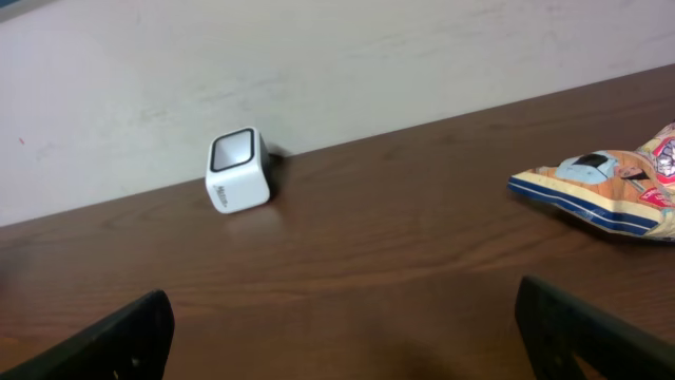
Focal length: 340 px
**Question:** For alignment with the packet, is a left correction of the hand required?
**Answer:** no

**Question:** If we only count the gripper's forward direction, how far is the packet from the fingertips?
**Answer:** 17.6 cm

